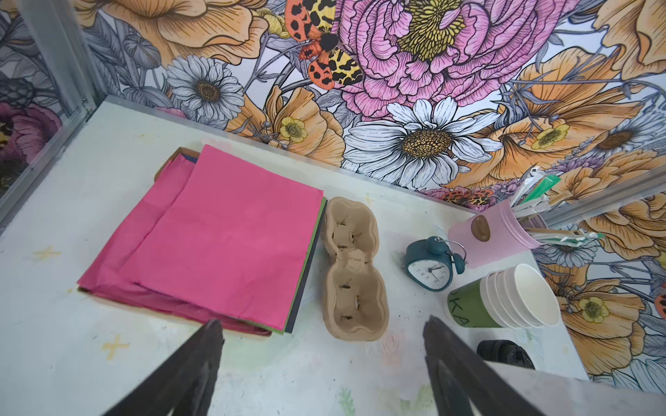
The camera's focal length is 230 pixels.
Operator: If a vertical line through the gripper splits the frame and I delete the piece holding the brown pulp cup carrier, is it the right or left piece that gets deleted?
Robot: right
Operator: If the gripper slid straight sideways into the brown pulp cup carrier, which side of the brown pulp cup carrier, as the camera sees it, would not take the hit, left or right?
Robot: right
